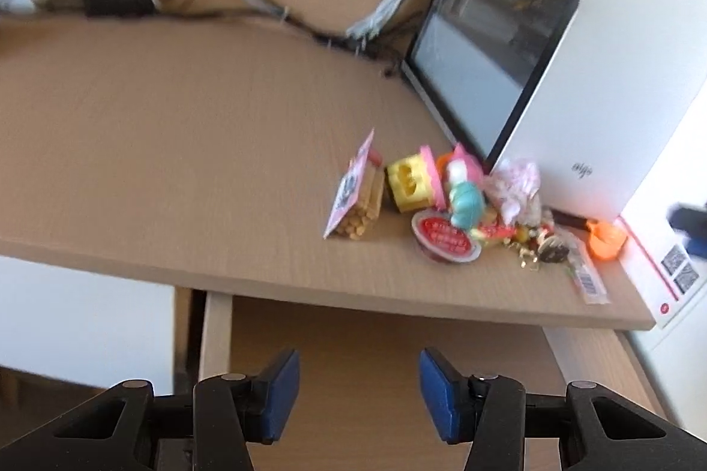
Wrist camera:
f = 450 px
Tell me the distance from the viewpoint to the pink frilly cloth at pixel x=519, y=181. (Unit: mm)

386 millimeters

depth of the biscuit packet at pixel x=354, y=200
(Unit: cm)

31.5 centimeters

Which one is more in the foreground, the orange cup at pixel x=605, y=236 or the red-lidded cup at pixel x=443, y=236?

the red-lidded cup

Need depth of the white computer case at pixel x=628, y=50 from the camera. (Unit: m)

0.326 meters

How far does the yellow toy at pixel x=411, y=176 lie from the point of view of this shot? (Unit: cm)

35.6 centimeters

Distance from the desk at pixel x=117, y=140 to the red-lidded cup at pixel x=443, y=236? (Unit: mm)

278 millimeters

